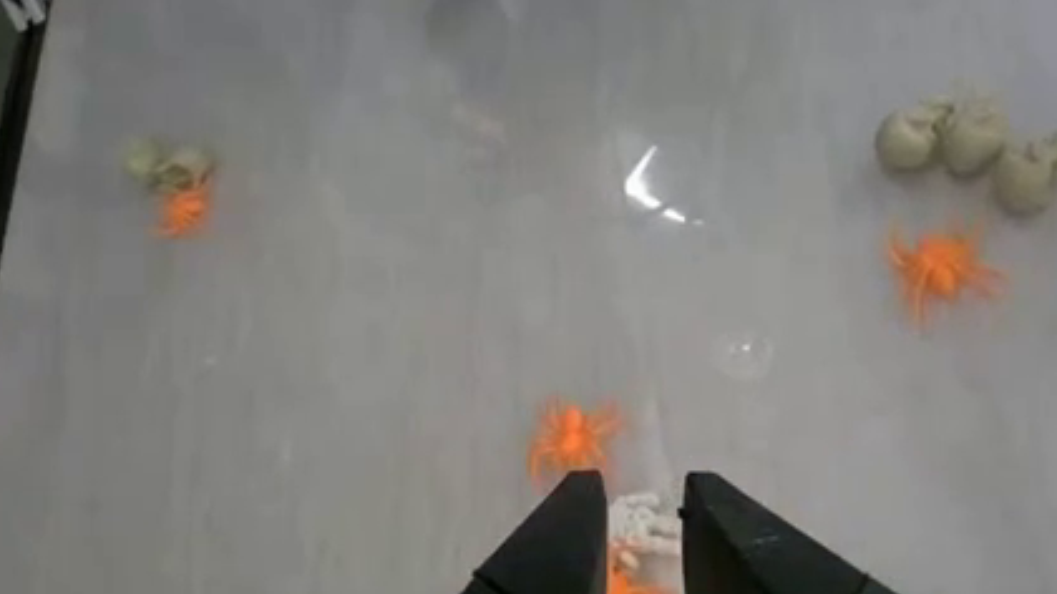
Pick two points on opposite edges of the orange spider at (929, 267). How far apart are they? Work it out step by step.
Actual size: about 2.0 cm
Edges: (902, 279), (974, 249)
Size in pixels = sqrt((974 - 902)^2 + (279 - 249)^2) = 78 px
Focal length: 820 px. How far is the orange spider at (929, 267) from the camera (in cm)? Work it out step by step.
Depth = focal length * actual size / size in pixels = 820 * 2.0 / 78 = 21.0 cm
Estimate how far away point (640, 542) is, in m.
0.216
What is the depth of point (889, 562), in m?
0.200
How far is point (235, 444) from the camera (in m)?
0.286
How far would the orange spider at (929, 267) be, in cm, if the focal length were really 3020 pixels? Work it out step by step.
Depth = focal length * actual size / size in pixels = 3020 * 2.0 / 78 = 77.4 cm
